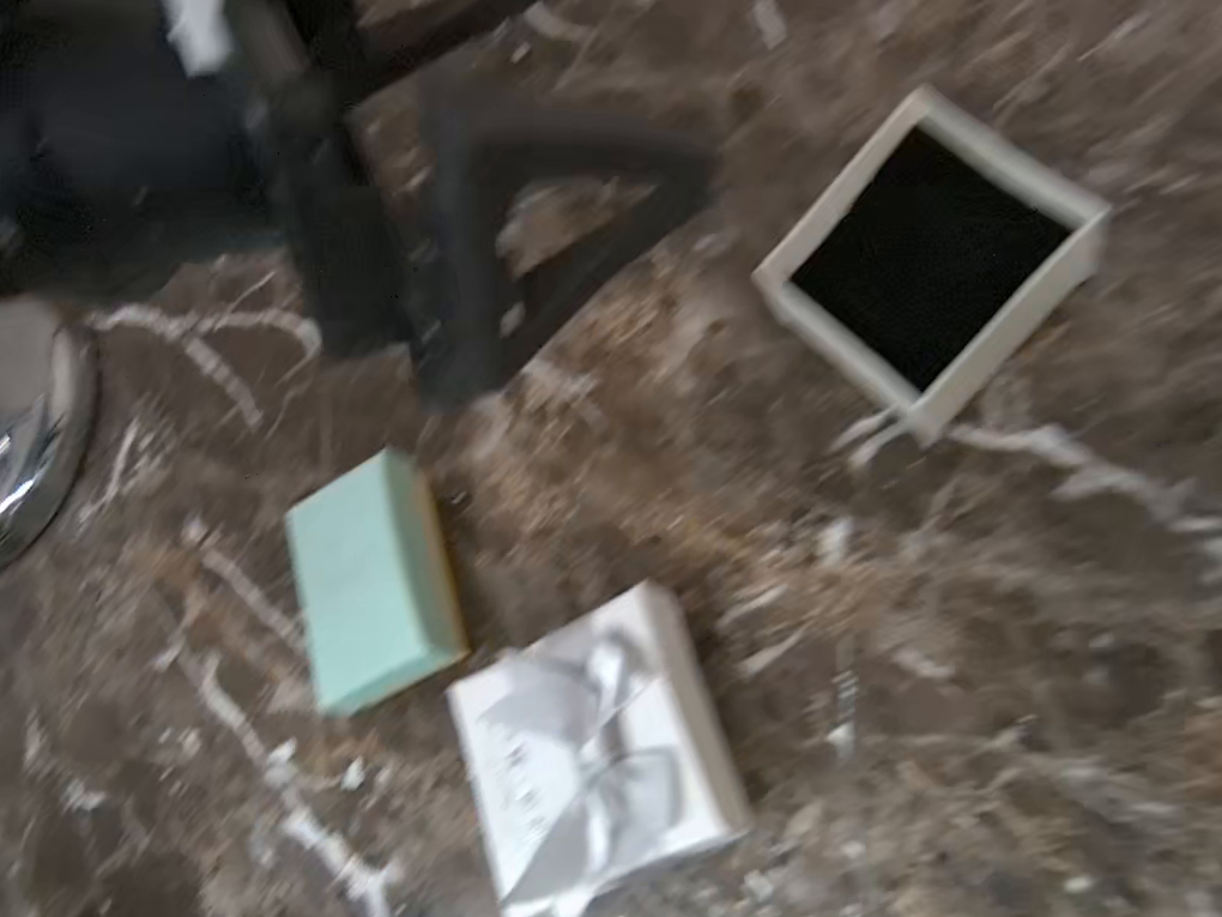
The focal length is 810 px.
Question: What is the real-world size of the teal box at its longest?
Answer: 8.3 cm

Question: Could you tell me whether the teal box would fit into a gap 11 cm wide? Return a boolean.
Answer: true

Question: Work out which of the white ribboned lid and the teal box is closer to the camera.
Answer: the white ribboned lid

